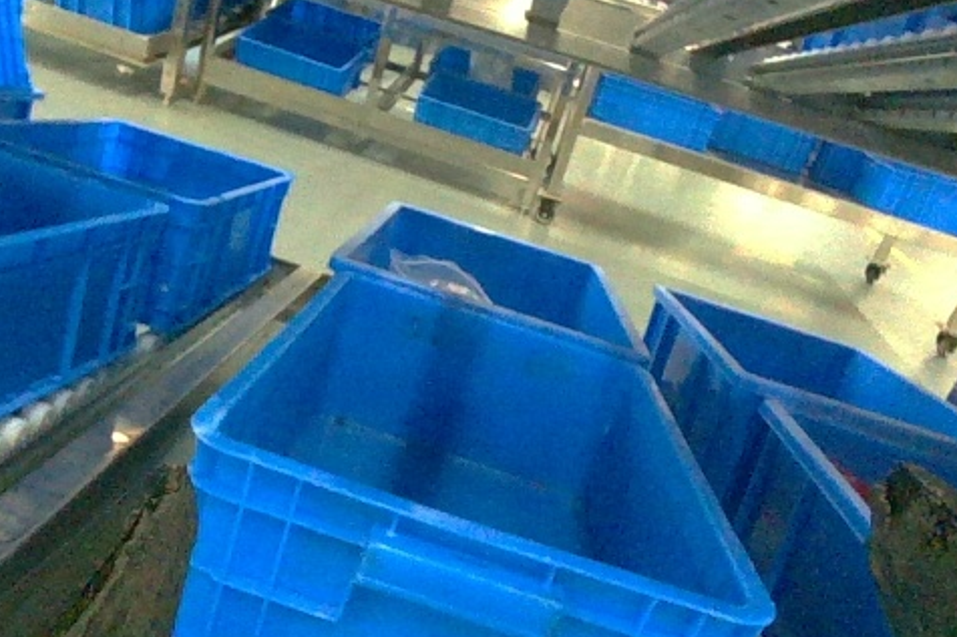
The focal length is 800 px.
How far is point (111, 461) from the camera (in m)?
0.619
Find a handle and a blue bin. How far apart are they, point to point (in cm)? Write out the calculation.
Handle: at (473, 589), depth ~ 39.3 cm
Blue bin: at (222, 197), depth ~ 92.8 cm
Difference across the image ~ 35.7 cm
Depth difference = 92.8 - 39.3 = 53.5 cm
Total distance = sqrt(difference across the image**2 + depth difference**2) = sqrt(35.7**2 + 53.5**2) = 64.3 cm
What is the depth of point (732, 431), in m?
0.838
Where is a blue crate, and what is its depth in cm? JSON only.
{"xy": [437, 563], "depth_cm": 38.7}
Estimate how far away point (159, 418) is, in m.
0.750
